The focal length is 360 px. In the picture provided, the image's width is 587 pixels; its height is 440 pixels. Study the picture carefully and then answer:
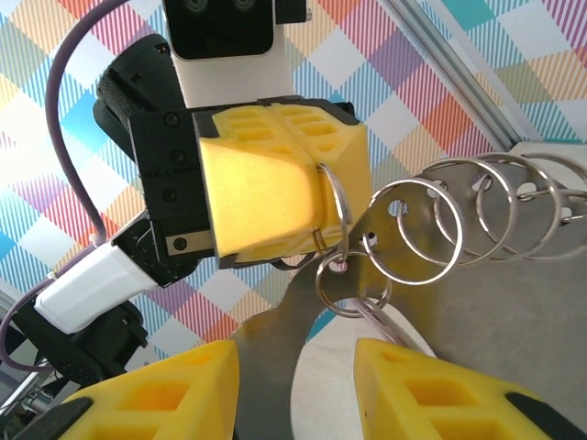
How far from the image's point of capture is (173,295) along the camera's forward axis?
0.819 m

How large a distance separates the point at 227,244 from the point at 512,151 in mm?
804

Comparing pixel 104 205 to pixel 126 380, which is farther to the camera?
pixel 104 205

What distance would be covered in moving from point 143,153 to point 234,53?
5.4cm

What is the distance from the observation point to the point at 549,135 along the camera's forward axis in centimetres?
68.1

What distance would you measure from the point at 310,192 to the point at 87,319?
373mm

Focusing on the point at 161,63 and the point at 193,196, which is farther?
the point at 161,63

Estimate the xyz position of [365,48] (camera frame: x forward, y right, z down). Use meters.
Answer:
(0.727, 0.155, -0.352)

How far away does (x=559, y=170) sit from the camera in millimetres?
595

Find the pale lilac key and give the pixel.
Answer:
(390,325)

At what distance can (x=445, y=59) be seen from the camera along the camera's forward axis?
723 mm

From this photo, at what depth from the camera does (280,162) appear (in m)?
0.085

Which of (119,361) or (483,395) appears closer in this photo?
(483,395)

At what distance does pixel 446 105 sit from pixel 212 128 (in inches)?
30.95

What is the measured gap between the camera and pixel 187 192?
152 millimetres

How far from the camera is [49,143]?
718 mm

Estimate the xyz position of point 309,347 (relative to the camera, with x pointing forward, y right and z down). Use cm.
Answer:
(78.3, 4.4, 27.6)

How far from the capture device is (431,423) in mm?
56
